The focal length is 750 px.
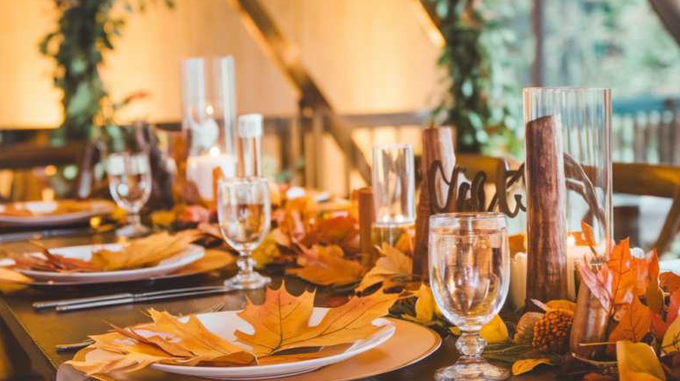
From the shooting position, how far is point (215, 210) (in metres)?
1.50

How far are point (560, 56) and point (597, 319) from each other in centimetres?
451

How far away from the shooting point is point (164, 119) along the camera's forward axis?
4.49 m

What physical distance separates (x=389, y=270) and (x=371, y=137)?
3.22 meters

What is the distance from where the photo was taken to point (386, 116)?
3910 mm

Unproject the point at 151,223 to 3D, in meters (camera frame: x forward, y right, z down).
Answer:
(1.79, -0.44, 0.08)

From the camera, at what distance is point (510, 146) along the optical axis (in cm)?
344

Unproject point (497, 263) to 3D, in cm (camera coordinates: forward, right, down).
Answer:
(62, 13, 6)

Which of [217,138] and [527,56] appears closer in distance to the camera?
[217,138]

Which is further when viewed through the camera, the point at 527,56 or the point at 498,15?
the point at 527,56

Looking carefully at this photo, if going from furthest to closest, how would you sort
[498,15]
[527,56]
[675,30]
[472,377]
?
[527,56] → [498,15] → [675,30] → [472,377]

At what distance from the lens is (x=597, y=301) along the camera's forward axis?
0.60 meters

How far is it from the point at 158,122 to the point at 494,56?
1715mm

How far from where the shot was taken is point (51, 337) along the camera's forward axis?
0.82 m

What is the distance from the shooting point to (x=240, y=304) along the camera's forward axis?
932 millimetres

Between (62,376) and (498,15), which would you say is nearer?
(62,376)

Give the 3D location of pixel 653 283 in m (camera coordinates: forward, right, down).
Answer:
(0.65, 0.28, 0.08)

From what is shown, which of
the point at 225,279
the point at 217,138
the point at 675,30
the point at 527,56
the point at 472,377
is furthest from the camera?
the point at 527,56

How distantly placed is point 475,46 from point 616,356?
112 inches

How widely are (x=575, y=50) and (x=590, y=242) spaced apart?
4434 mm

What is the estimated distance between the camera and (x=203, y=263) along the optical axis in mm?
1189

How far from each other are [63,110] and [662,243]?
2700mm

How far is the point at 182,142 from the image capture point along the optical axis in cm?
172
